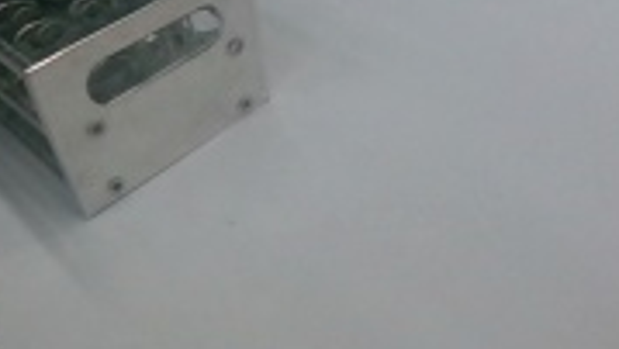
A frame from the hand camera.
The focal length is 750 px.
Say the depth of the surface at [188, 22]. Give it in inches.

In this image, the depth of the surface at [188, 22] is roughly 12.0 inches.

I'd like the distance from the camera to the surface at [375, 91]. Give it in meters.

The estimated depth of the surface at [375, 91] from the camera is 0.346 meters.

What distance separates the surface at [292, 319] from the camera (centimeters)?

Measured from the camera, the surface at [292, 319] is 25.9 centimeters away.

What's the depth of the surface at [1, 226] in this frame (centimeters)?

Relative to the camera, the surface at [1, 226] sits at a depth of 30.7 centimeters.

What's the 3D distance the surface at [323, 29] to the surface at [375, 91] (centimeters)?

The surface at [323, 29] and the surface at [375, 91] sit about 6.0 centimeters from each other.

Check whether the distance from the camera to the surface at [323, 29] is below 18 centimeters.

no

